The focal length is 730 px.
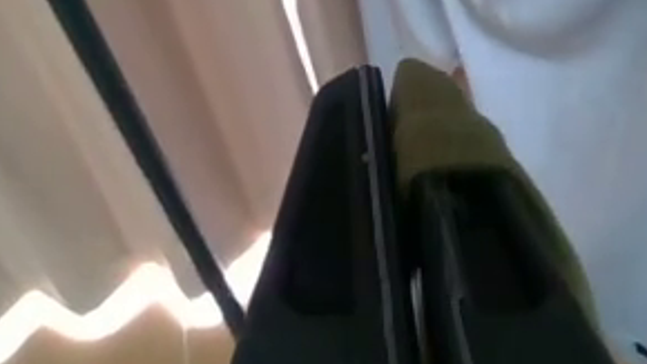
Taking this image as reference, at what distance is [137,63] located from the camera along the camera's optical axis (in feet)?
2.321

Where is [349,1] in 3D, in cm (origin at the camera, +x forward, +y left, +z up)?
(73.1, -2.8, 18.6)

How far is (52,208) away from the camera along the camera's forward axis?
0.847 metres

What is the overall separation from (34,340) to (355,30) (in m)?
0.639

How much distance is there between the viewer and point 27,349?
3.366 ft

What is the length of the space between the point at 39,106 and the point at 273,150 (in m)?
0.254

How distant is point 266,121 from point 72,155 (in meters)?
0.211

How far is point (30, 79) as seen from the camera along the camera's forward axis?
0.695m

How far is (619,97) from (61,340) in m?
0.838

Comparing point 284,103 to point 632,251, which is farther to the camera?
point 284,103

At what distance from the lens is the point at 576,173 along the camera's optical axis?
0.526 m

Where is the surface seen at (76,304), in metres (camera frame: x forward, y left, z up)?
(1.004, 0.333, -0.165)

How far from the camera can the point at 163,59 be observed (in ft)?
2.327

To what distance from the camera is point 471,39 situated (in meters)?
0.548

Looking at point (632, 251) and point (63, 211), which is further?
point (63, 211)

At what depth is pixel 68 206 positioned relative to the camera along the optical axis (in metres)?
0.848

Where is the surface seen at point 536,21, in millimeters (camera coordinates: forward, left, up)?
(450, -135, 102)

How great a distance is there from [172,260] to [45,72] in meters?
0.361

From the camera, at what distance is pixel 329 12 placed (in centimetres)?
73.6

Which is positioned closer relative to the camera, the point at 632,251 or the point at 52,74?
the point at 632,251

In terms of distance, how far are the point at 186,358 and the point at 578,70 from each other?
67.8cm
